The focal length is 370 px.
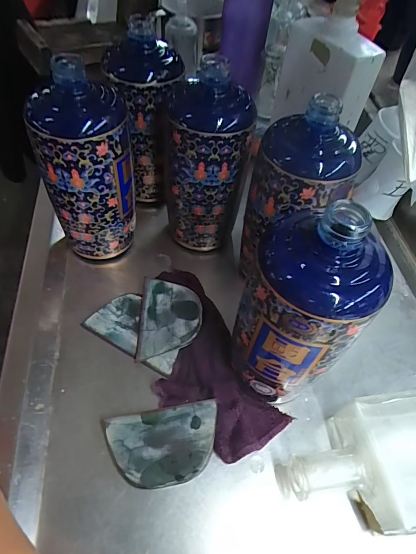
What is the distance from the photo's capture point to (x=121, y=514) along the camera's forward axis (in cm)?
26.6

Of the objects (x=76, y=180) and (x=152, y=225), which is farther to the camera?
(x=152, y=225)

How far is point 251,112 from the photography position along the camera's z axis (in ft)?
1.060

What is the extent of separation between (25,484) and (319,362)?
0.760 feet

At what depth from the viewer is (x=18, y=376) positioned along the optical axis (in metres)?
0.315

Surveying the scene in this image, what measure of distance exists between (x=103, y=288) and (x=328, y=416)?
0.829ft

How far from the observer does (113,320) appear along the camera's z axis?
35.5 centimetres

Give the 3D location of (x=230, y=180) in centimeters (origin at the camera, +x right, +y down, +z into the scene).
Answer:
(2.1, -9.1, 34.4)

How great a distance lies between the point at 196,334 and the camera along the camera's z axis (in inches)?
13.29

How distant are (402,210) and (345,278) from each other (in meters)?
0.349

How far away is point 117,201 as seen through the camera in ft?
1.126

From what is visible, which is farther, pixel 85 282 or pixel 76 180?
pixel 85 282

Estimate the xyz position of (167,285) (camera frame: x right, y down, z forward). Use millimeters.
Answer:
(-40, 9, 361)

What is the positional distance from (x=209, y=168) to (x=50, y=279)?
0.201m

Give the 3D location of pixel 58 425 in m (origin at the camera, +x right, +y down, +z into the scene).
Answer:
(-0.122, 0.122, 0.301)

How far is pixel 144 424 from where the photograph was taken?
0.292 meters

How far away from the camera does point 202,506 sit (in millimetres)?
274

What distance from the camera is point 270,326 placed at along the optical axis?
0.227 m

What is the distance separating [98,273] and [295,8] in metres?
0.615

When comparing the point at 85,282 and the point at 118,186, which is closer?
the point at 118,186

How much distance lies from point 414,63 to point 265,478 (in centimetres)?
33.0

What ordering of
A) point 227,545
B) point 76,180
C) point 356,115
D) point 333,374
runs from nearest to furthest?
point 227,545 → point 76,180 → point 333,374 → point 356,115

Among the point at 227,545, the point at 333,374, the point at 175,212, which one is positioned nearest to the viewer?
the point at 227,545
